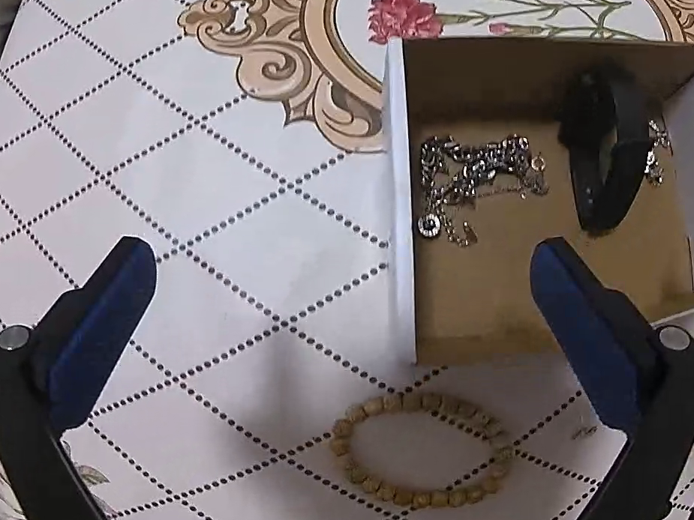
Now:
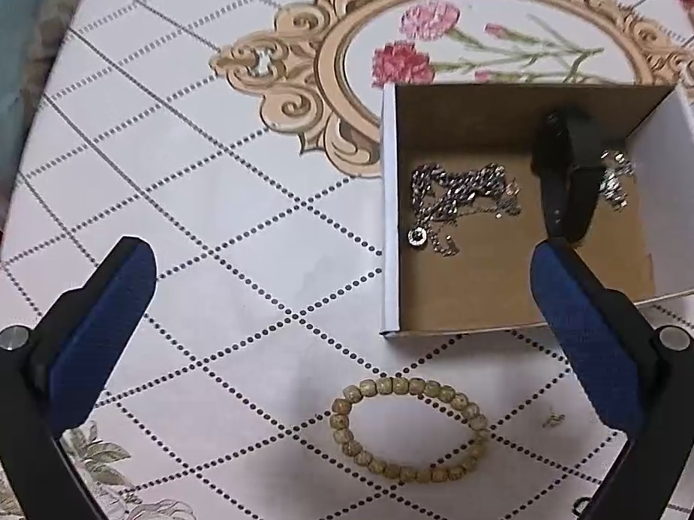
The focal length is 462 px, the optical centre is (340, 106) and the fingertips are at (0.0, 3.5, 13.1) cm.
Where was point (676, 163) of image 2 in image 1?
out of view
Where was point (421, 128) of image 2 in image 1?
[431, 92]
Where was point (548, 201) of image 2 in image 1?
[579, 178]
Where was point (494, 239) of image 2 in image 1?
[517, 225]
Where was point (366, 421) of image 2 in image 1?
[372, 443]
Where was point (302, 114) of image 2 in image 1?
[286, 76]
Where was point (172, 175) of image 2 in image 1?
[136, 155]
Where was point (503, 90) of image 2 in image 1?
[526, 46]
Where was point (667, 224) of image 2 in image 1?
out of view
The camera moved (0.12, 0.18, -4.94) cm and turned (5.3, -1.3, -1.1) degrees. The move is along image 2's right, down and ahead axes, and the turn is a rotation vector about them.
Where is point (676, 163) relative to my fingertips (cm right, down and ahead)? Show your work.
In image 1: out of view, so can't triangulate
Depth by eye: about 21.6 cm
Right of the camera: about 19.7 cm
Down from the camera: about 3.3 cm
From the fingertips = (right, down, depth) - fingertips = (19.7, 3.3, 21.6) - (0.0, 3.5, 13.1) = (19.7, -0.2, 8.5) cm
Between the fingers? no
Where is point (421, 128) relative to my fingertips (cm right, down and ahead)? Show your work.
In image 1: (431, 92)
Lens distortion: small
Corrected for the turn = (431, 92) rotated by (-5.3, 1.3, 1.1) degrees = (442, 137)
Shift in x = 442 - 421 = 21 px
Pixels from centre = 442 - 340 = 102 px
Depth = (focal length * move right - pixels from centre * move ahead) / shift = (462 * 0.12 - 102 * (-4.94)) / 21 = (55.44 - (-503.88)) / 21 = 559.32 / 21 = 26.6 cm
Right of the camera = (x - centre x) * depth / focal length = (421 - 340) * 26.6 / 462 = 4.7 cm
Down from the camera = (y - centre y) * depth / focal length = (128 - 106) * 26.6 / 462 = 1.3 cm
From the fingertips = (right, down, depth) - fingertips = (4.7, 1.3, 26.6) - (0.0, 3.5, 13.1) = (4.7, -2.2, 13.5) cm
Between the fingers? no
